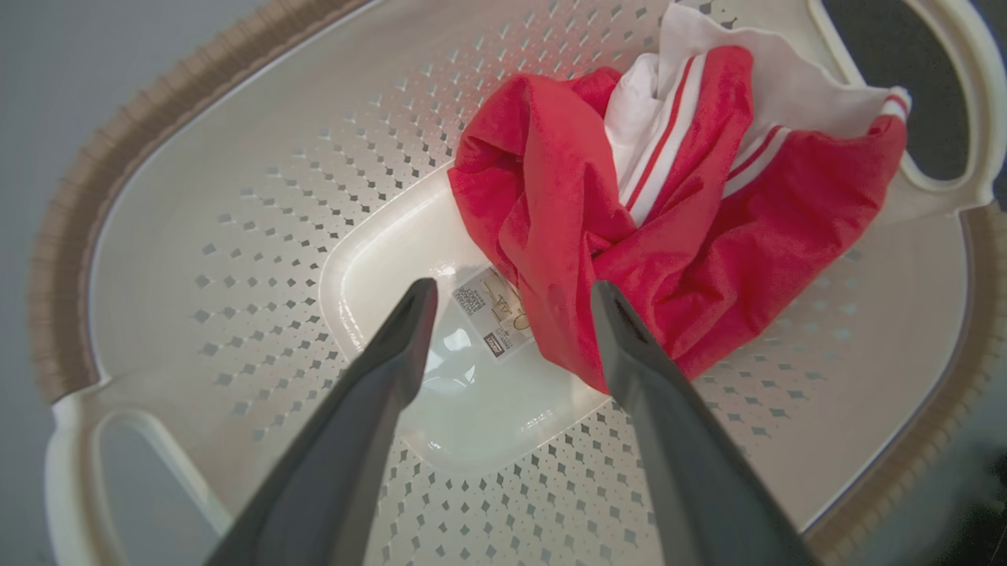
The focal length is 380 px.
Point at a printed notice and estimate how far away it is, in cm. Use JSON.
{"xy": [488, 297], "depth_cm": 26.7}
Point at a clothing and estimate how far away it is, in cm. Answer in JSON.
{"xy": [680, 179], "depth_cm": 19.6}
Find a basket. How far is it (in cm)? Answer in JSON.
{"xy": [253, 218], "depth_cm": 15.4}
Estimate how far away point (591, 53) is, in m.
0.20
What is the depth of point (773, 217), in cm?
18.5
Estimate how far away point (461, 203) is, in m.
0.25
